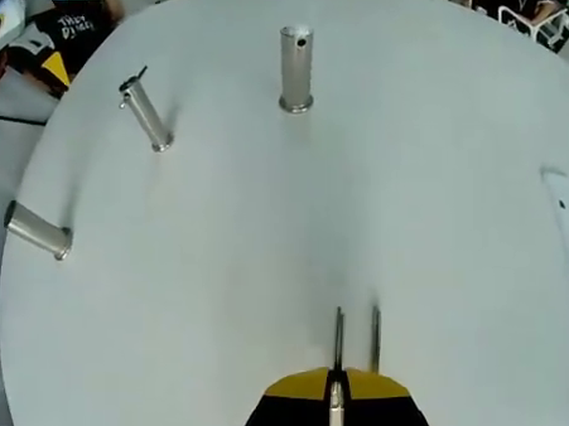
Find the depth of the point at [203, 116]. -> 198mm.
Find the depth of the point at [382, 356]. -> 121mm.
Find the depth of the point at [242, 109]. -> 198mm.
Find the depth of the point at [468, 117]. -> 191mm.
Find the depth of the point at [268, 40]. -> 243mm.
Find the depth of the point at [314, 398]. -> 72mm.
